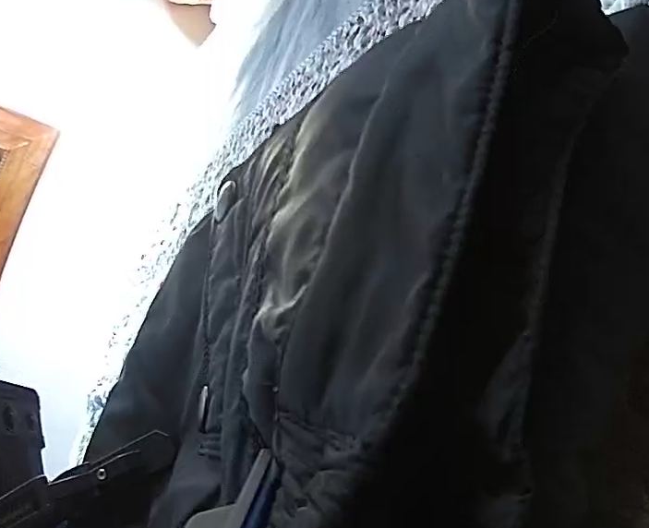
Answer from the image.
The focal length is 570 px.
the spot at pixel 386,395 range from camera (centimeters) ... 7.3
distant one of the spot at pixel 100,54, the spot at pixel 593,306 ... spot at pixel 100,54
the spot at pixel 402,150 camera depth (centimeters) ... 9.4
